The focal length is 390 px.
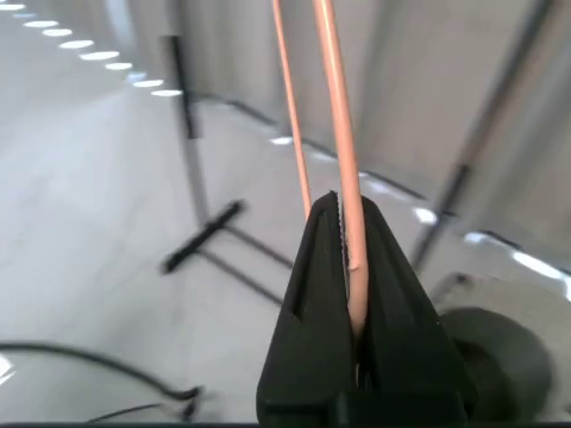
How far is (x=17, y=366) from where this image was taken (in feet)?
3.690

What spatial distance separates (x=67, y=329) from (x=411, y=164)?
136.6 centimetres

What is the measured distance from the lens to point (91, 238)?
1432mm

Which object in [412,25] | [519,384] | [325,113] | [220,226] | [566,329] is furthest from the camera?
[325,113]

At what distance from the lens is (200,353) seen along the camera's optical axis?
3.835 feet

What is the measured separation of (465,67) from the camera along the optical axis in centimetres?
121.5

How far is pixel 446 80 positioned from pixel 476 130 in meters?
0.201

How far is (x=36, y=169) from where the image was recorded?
1.642 m

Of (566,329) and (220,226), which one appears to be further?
(220,226)

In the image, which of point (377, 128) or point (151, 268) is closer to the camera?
point (151, 268)

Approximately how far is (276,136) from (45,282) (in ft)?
3.633

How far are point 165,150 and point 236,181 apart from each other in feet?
1.227

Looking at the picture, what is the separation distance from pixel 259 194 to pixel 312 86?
52.7 cm

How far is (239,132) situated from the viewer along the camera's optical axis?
6.117 ft

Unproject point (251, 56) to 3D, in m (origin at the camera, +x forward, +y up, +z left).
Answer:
(1.760, 0.720, 0.154)

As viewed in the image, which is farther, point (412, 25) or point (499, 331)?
point (412, 25)

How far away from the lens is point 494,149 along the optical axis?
1.258m

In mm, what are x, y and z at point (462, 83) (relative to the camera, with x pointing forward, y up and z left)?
(1256, 440, -596)

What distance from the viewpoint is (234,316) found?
1.251 metres

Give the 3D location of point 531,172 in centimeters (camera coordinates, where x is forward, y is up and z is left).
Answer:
(120.4, 13.5, -80.6)

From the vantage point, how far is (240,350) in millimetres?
1180

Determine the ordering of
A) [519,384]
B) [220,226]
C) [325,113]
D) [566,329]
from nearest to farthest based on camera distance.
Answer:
[566,329], [519,384], [220,226], [325,113]

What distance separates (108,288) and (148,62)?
126.1cm
